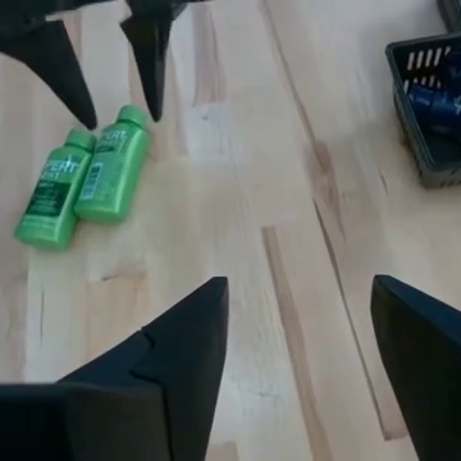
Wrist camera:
Query: Which way should the camera pan to push the green tube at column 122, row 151 out of the frame as quickly as possible: left or right?
Result: Right.
Query: Is the green tube inside a full-height crop that spans from the image's left edge to the gripper?
Result: Yes.
